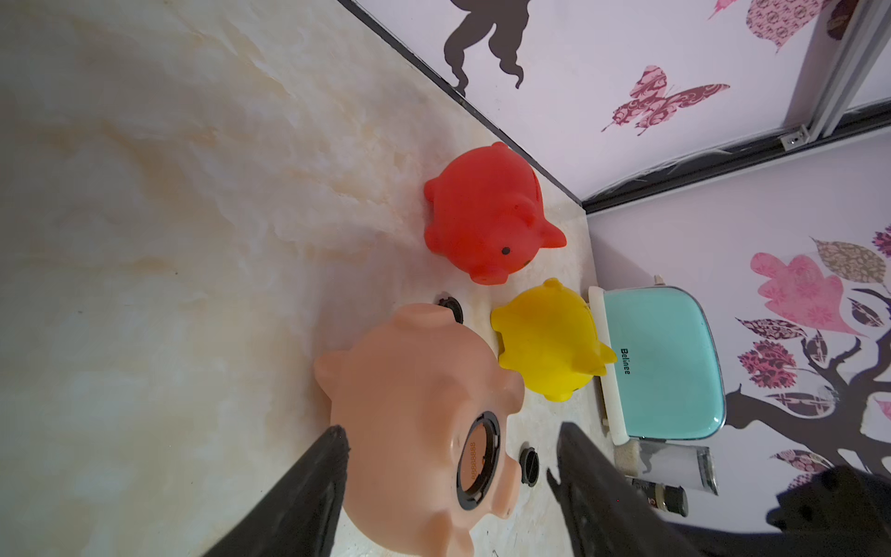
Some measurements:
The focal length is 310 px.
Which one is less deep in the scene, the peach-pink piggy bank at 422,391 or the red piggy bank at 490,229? The peach-pink piggy bank is closest.
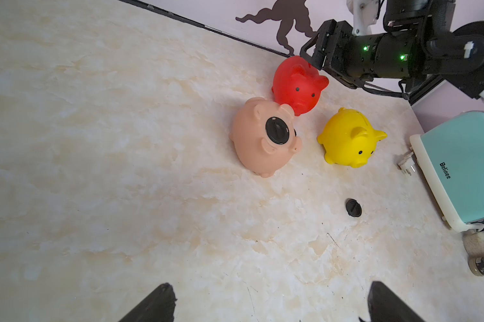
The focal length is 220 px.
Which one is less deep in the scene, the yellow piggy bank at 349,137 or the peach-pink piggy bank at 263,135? The peach-pink piggy bank is closest.
